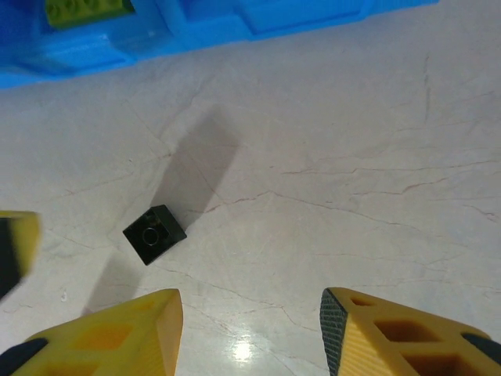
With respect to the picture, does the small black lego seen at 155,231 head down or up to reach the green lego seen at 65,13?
Up.
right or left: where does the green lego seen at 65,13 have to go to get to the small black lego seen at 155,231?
Right.
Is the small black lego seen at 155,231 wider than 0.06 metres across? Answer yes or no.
No.
